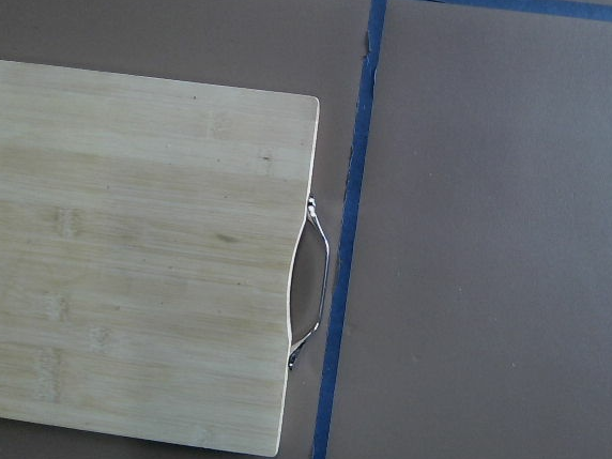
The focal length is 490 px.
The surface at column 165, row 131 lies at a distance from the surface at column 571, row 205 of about 0.278 m.
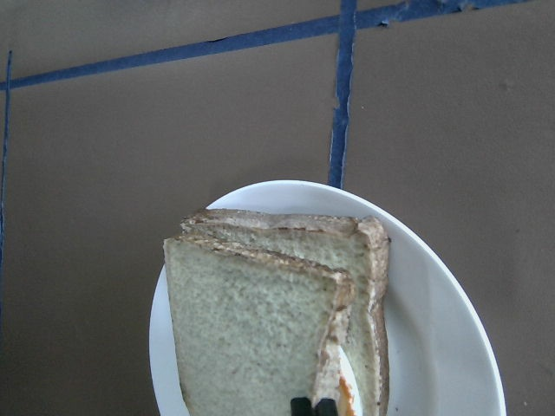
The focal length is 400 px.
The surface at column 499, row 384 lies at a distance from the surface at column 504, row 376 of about 0.033 m.
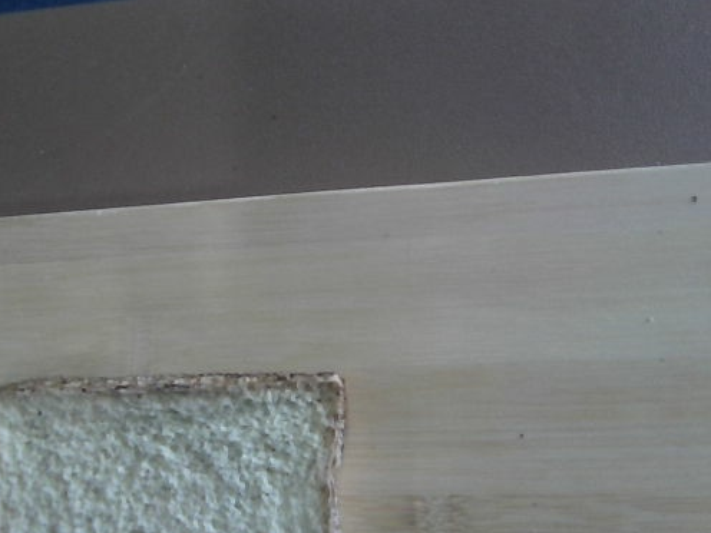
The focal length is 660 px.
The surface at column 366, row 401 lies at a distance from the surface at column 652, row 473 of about 0.084 m.
